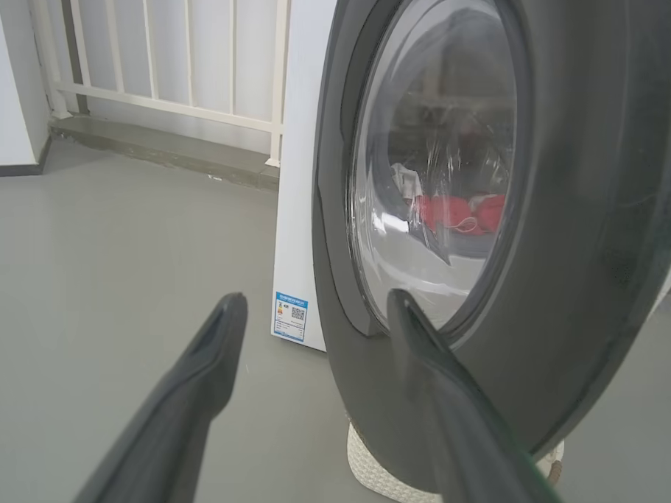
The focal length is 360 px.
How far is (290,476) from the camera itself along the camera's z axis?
51.9 centimetres

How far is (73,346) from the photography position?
630 millimetres

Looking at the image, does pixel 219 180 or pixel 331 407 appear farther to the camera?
pixel 219 180

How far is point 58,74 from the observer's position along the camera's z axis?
4.447 ft

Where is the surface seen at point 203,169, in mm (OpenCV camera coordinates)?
(-500, -309, 1369)

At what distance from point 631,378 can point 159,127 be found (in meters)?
1.772

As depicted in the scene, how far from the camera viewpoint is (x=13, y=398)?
52.6 cm

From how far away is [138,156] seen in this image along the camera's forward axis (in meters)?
1.401

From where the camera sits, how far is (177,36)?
4.037ft

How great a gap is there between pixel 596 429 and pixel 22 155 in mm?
1758

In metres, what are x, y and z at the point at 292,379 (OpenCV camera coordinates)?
(-0.081, 0.242, 0.668)

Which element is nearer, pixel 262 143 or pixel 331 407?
pixel 331 407

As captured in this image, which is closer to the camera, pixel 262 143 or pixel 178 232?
pixel 178 232

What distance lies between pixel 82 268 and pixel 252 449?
599 millimetres

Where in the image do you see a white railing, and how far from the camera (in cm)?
(189, 51), 124.5 cm

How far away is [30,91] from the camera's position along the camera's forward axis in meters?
1.181

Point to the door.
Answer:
[594,203]

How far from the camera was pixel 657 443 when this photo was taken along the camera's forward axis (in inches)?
27.61

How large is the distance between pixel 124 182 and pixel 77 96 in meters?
0.518
